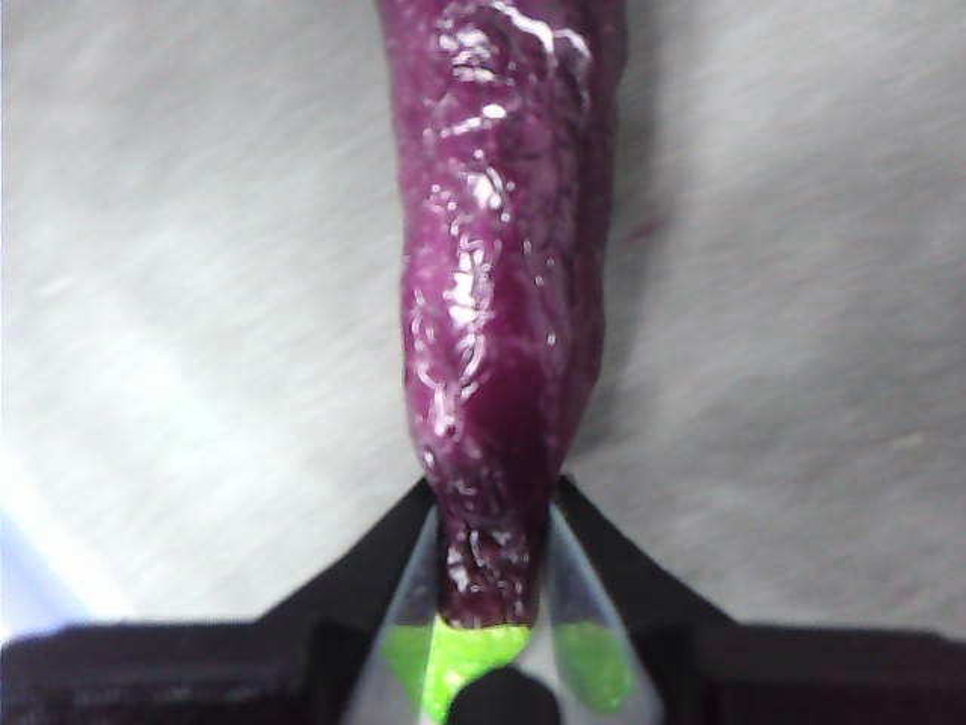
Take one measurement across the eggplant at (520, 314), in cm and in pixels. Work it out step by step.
True size: about 3.2 cm
Opposite edges: (402, 314), (602, 314)
Size in pixels = 602 - 402 = 200 px
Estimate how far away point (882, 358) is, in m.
0.12
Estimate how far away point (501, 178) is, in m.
0.09
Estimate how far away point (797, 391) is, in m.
0.13
